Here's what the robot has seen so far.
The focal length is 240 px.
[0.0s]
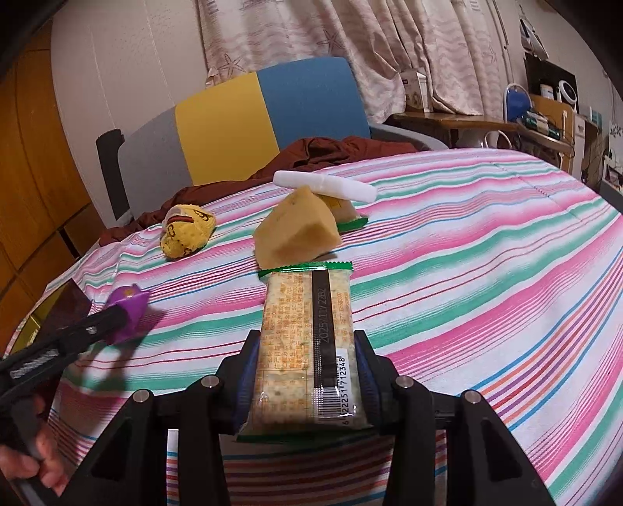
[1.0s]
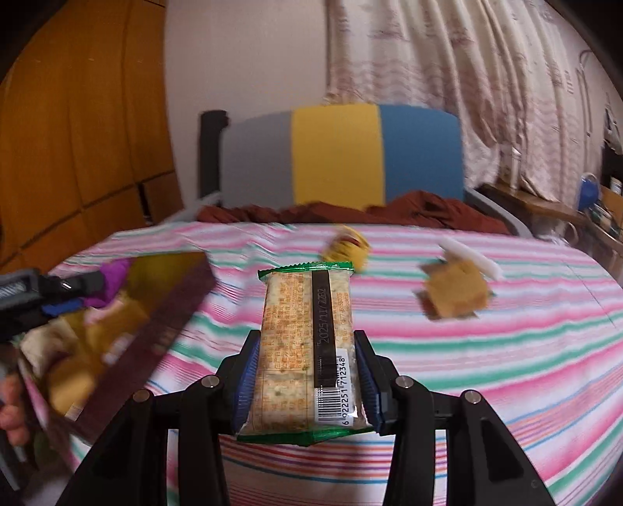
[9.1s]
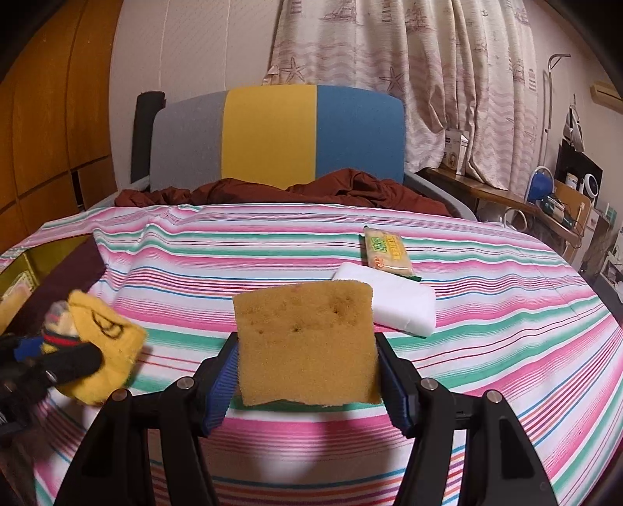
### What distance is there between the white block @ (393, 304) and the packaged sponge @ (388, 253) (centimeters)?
~8.8 cm

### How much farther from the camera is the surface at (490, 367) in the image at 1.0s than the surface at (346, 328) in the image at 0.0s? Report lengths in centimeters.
5.5 cm

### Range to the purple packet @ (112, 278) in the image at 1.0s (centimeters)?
~14.4 cm

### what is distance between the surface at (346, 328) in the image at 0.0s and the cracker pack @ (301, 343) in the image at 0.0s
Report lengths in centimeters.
~2.2 cm

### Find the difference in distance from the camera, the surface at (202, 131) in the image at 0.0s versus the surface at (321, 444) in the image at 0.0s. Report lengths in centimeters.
~68.2 cm

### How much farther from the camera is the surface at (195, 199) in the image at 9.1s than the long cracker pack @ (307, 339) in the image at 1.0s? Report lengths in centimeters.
34.2 cm

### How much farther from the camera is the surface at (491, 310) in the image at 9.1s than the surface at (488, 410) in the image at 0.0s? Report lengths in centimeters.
15.0 cm

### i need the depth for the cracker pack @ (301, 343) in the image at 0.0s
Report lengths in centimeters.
~10.4 cm

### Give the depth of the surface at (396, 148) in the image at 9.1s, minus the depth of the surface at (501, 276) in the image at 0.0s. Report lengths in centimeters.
71.6 cm

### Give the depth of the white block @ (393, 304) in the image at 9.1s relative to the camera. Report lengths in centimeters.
~18.6 cm

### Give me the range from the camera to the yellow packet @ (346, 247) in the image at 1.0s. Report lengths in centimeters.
~30.2 cm

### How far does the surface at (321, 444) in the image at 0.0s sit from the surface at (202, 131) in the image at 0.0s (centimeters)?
~102.6 cm

